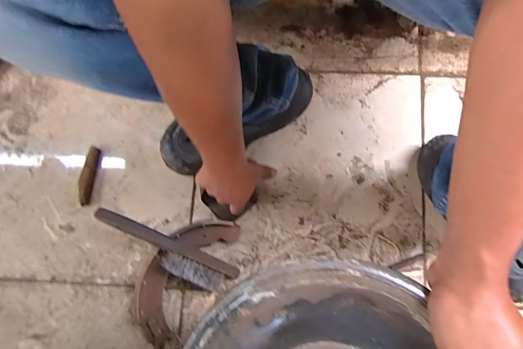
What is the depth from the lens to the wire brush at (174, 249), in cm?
55.0
